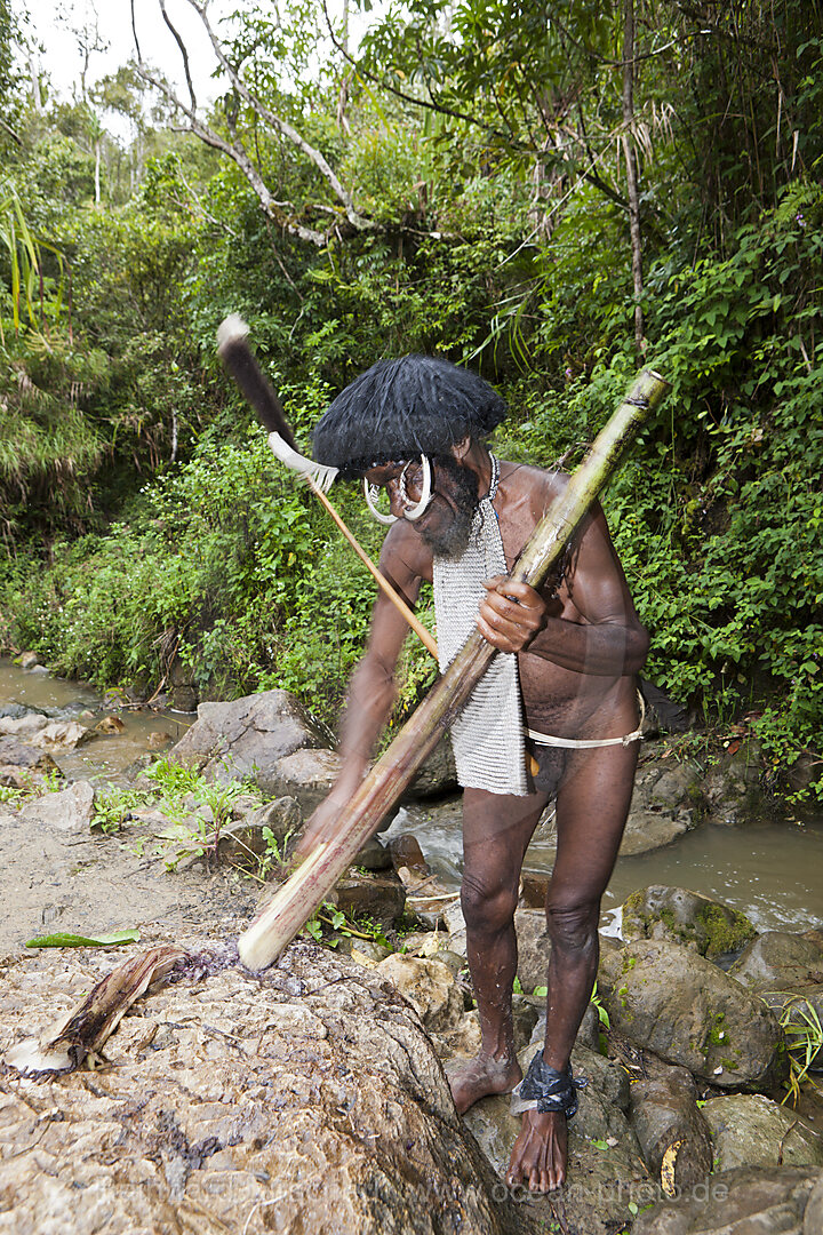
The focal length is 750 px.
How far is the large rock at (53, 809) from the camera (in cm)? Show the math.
Opposite edges: (20, 812), (94, 812)
True size ≈ 36.2 cm
Size in pixels = 94 - 20 = 74 px
Distance = focal length × true size / size in pixels = 750 × 36.2 / 74 = 366.9 cm
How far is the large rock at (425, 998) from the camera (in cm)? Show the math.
Opposite edges: (393, 954), (457, 1028)
True size ≈ 31.5 cm
Size in pixels = √((457 - 393)² + (1028 - 954)²) = 98 px
Distance = focal length × true size / size in pixels = 750 × 31.5 / 98 = 241.1 cm
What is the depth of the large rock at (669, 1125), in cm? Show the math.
Opposite edges: (656, 1073), (691, 1188)
True size ≈ 32.1 cm
Size in pixels = √((691 - 656)² + (1188 - 1073)²) = 120 px
Distance = focal length × true size / size in pixels = 750 × 32.1 / 120 = 200.6 cm
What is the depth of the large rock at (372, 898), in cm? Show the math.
Opposite edges: (331, 889), (403, 910)
True size ≈ 31.6 cm
Size in pixels = √((403 - 331)² + (910 - 889)²) = 75 px
Distance = focal length × true size / size in pixels = 750 × 31.6 / 75 = 316.0 cm
